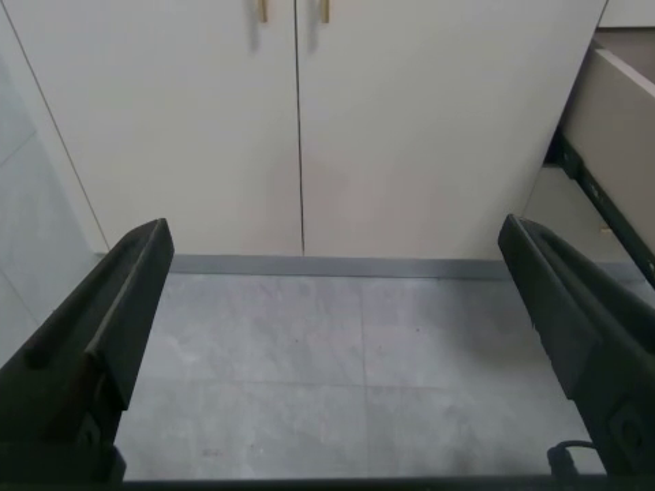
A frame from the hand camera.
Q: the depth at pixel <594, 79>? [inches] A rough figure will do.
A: ~26in
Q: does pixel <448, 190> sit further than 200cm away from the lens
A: No
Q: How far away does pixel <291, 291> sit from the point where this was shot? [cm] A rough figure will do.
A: ~102cm
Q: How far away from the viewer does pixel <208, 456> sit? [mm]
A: ~729mm
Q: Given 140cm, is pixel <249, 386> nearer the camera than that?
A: Yes
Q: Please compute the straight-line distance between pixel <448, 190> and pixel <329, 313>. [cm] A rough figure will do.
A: ~36cm
